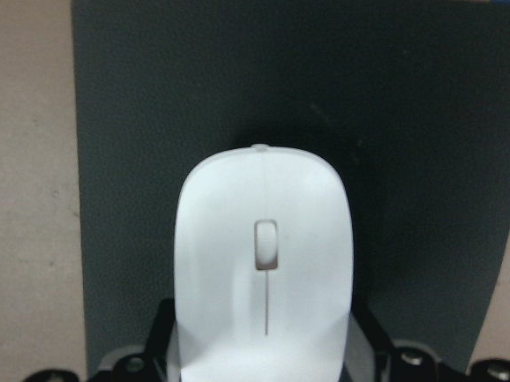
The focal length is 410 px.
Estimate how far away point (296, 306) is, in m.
0.13
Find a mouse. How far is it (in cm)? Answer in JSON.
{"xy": [264, 234], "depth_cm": 12.9}
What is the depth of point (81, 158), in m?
0.14
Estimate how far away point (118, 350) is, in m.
0.17
